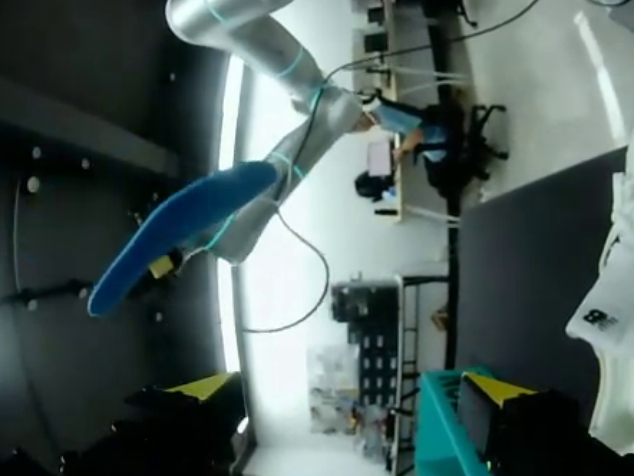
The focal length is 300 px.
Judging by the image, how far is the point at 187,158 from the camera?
3.19m

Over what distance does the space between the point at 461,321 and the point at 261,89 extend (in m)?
3.55

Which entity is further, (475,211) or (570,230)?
(475,211)

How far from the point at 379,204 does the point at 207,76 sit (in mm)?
2629

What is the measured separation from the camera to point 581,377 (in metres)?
0.24

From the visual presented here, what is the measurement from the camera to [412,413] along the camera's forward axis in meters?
2.36

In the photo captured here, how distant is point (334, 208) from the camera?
3.24 metres

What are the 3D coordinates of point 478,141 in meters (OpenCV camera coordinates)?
(1.226, -0.783, 2.034)

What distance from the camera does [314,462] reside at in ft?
10.02

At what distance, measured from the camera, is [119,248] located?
2483mm

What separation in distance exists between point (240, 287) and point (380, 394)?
1.95m

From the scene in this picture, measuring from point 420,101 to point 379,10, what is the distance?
1.28 meters

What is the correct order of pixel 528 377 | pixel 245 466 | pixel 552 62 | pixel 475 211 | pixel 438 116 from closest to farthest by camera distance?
pixel 528 377 → pixel 475 211 → pixel 552 62 → pixel 438 116 → pixel 245 466

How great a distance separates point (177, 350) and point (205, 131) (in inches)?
99.90

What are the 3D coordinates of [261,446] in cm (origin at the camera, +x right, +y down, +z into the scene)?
(-85.1, 283.0, 341.2)

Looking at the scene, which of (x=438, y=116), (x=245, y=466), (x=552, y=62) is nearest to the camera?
(x=552, y=62)

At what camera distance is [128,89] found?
2429mm

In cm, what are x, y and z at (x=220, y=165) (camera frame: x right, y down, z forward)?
(-100.2, -74.9, 295.1)

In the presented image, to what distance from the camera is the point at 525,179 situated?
1570 millimetres

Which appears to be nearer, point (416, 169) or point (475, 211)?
point (475, 211)

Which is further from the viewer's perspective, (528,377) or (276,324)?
(276,324)

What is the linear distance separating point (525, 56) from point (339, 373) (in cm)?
321.0

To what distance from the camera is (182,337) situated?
3.13 m
